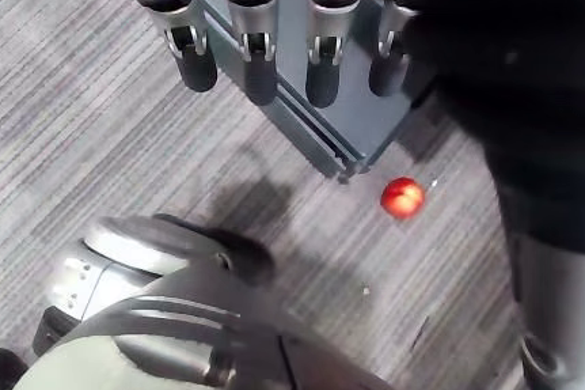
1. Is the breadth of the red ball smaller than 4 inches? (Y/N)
Y
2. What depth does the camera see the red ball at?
The red ball sits about 23.4 inches away.
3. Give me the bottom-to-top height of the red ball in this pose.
Its top is 1.7 inches up.
